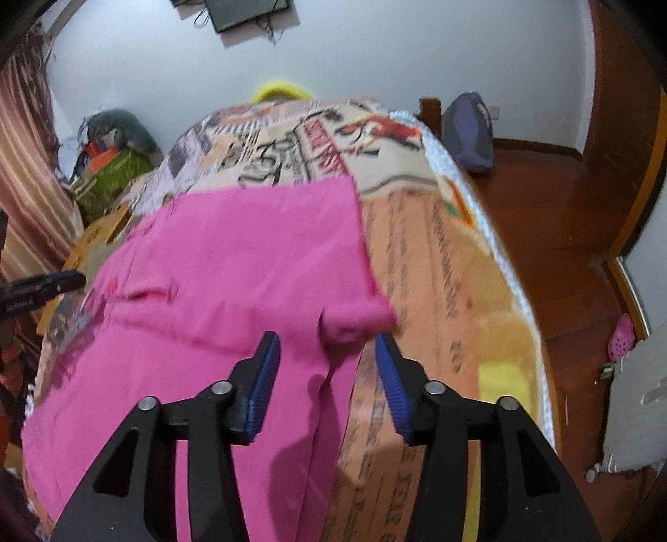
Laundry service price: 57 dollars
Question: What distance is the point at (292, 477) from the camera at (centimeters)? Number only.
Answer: 11.5

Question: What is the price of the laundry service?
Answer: The laundry service costs 57 dollars.

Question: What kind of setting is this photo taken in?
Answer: It is a bedroom with a reddish-brown floor and pale walls.

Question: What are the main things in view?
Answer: Pink garment, bed, patterned bedding, backpack, suitcase, pink shoe, curtain

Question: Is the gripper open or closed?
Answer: Open

